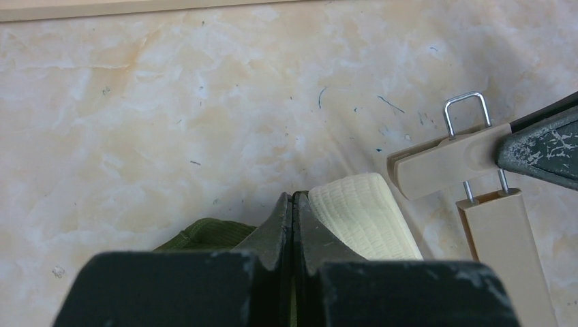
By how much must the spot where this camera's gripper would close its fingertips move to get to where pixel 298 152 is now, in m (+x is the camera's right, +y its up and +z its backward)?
(0.004, 0.027, -0.063)

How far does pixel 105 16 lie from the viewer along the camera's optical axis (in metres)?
0.22

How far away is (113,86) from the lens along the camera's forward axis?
0.21 metres

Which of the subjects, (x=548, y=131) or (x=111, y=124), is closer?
(x=548, y=131)

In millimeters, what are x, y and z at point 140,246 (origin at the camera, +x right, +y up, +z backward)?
(-99, -53, -188)

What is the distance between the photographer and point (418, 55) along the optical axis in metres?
0.24

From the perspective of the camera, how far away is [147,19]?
0.22 metres

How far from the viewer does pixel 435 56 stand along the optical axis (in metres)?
0.24

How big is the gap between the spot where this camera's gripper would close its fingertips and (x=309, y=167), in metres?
0.07

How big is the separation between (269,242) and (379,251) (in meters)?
0.07

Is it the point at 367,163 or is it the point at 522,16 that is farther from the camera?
the point at 522,16

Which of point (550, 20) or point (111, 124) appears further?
point (550, 20)

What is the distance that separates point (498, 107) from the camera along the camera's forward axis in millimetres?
238

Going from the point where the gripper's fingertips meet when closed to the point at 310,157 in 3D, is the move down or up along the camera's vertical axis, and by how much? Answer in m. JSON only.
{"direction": "up", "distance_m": 0.024}

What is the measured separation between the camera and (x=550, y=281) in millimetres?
212

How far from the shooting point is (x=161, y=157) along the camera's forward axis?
7.94 inches

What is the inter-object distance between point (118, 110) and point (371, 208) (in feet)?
0.60

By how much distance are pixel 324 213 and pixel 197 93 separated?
0.13 metres

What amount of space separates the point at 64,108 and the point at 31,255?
0.319 feet

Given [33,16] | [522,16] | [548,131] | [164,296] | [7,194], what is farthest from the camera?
[522,16]

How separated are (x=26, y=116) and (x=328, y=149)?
0.685 feet

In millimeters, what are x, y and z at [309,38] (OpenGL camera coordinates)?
(13, 99, -233)

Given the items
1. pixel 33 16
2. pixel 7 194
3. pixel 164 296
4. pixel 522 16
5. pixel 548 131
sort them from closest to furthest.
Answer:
pixel 164 296, pixel 548 131, pixel 7 194, pixel 33 16, pixel 522 16

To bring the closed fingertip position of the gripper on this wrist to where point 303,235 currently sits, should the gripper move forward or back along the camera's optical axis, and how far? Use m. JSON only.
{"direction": "back", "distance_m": 0.057}

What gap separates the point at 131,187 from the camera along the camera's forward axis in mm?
195

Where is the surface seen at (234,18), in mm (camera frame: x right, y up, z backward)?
(-47, 114, -230)

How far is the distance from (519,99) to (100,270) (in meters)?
0.30
